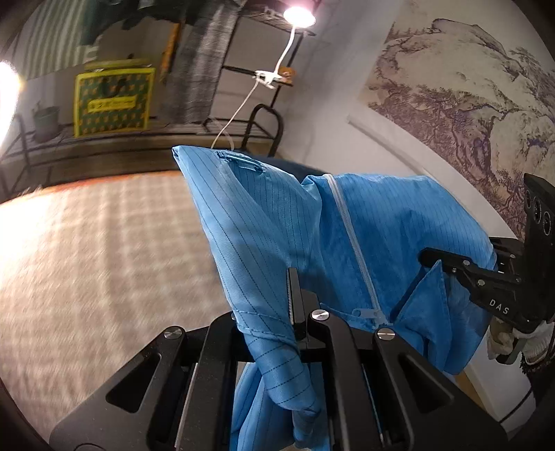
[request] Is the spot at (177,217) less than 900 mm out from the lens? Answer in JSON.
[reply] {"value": true}
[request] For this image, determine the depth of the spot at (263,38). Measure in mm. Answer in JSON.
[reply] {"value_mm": 968}
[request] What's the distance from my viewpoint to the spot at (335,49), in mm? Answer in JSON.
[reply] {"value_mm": 1044}
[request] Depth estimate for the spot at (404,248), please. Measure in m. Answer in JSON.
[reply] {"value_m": 0.186}
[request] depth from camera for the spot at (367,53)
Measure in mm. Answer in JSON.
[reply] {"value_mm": 871}
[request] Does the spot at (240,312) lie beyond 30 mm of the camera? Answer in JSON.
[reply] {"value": true}
